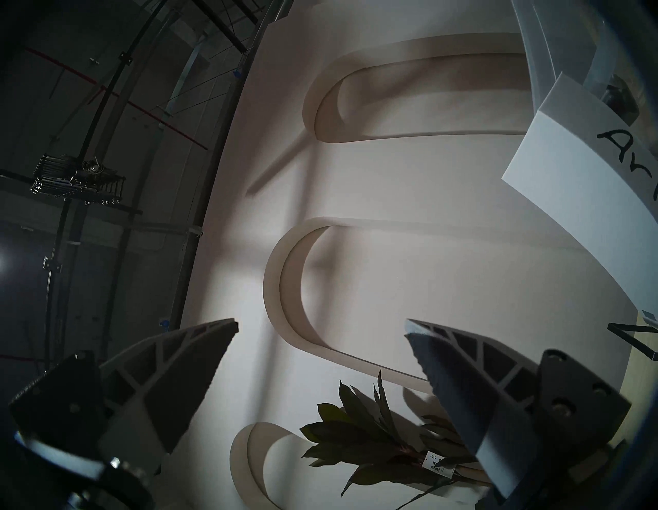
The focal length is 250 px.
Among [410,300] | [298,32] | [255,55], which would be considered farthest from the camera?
[255,55]

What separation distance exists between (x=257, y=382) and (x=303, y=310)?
53.6 cm

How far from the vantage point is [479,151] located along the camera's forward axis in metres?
1.158

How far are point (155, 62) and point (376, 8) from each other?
315.9 centimetres

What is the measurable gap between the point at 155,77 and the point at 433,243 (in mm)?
4197

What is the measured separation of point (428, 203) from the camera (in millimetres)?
1241

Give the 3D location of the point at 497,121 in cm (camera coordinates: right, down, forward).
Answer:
(102.4, -77.8, 129.8)

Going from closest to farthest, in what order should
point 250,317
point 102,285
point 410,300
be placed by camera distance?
point 410,300 → point 250,317 → point 102,285

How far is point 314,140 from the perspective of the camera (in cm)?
167.5

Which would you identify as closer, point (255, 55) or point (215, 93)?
point (255, 55)

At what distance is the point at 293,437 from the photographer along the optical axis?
5.013 feet

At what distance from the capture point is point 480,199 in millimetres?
1130

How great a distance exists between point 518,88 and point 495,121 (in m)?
0.308

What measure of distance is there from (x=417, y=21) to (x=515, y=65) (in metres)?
0.742

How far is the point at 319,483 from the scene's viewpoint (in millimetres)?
1378

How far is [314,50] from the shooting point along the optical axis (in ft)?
6.165

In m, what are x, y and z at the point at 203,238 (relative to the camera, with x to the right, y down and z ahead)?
(-1.001, -0.128, 2.030)

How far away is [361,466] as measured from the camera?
3.009 feet

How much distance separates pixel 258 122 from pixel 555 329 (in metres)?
2.420

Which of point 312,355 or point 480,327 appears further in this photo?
point 312,355

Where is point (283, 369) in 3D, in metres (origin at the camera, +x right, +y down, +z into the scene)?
(-0.239, 0.689, 1.447)

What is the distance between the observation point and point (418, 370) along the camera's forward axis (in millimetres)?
1281

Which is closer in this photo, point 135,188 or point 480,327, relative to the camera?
point 480,327
